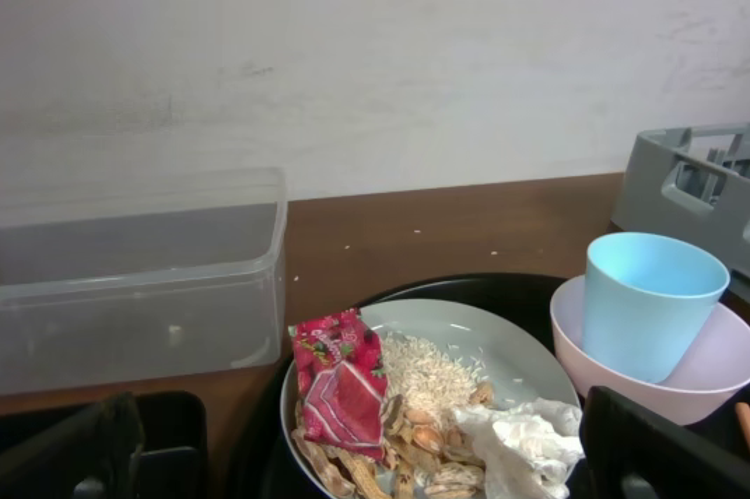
**Is the white plate @ (524, 371) located left or right of the gripper in the camera view?**
right

**From the camera's view, to reach the white plate @ (524, 371), which way must the red wrapper @ (337, 350) travel horizontally?**
right

